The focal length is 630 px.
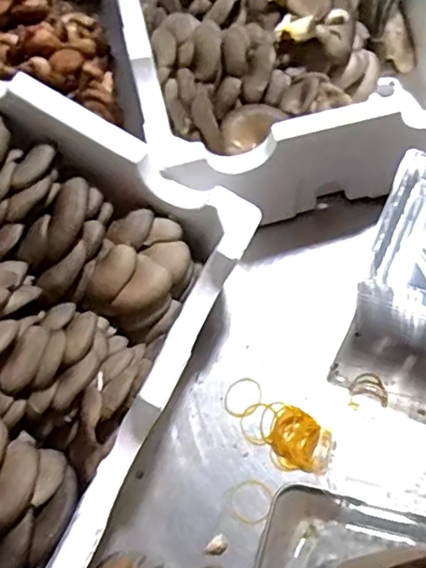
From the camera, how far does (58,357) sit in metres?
0.602

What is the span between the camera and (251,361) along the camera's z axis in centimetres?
73.7

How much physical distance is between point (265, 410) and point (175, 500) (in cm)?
13.5

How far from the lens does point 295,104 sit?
30.32 inches

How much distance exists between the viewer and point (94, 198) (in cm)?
66.9

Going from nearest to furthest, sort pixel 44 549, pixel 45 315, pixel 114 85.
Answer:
pixel 44 549, pixel 45 315, pixel 114 85

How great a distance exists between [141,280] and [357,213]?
333 mm

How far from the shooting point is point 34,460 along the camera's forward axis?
1.908 feet

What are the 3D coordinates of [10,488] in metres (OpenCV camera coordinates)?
(-0.173, 0.176, 0.560)

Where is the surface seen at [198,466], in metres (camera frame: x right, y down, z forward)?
(-0.015, 0.198, 0.686)

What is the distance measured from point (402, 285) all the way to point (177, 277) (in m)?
0.238

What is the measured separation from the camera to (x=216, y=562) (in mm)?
639

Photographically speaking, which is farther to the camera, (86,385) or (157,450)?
(157,450)

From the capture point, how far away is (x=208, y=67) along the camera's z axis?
0.809 m

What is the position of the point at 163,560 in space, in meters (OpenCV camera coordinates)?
(-0.049, 0.279, 0.644)

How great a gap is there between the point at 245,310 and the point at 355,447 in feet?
0.685

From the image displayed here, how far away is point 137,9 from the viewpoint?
856 mm

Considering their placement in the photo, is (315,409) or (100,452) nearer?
(100,452)

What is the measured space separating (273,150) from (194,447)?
340 mm

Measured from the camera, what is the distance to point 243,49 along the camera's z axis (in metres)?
0.790

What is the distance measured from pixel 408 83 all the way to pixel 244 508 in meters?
0.613

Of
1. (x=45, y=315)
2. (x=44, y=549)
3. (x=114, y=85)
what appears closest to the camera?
(x=44, y=549)
